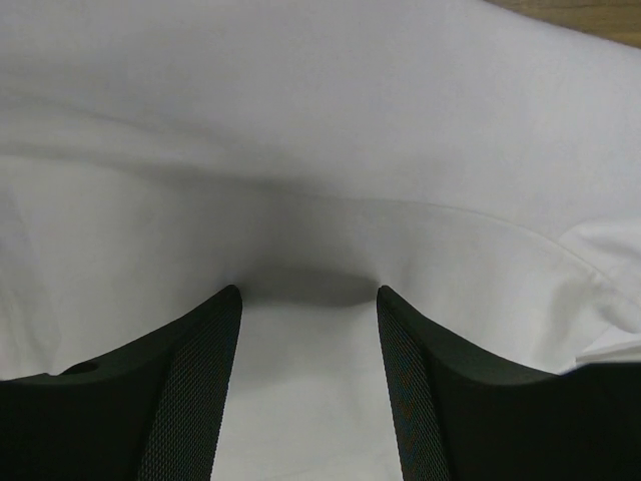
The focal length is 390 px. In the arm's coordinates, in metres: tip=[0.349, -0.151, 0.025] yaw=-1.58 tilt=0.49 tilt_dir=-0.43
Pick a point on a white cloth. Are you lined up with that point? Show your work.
White cloth: pixel (307, 152)
Going straight down, the gripper lands at: (301, 280)
Gap right in the image ≈ 0.004 m
Gap up in the image ≈ 0.052 m
Image right, in the arm's axes = (cos(yaw), sin(yaw)) = (cos(-1.58), sin(-1.58)) = (-0.009, -1.000)
Image up, in the arm's axes = (-sin(yaw), cos(yaw)) = (1.000, -0.009)
Move = gap right × image right + gap up × image up = 0.004 × (-0.009, -1.000) + 0.052 × (1.000, -0.009) = (0.052, -0.004) m
Target = tip + move = (0.349, -0.151) + (0.052, -0.004) = (0.401, -0.155) m
Distance to move = √(0.052² + (-0.004)²) = 0.052 m
Lined up (within 0.02 m)? 0.052 ≥ 0.02, so no
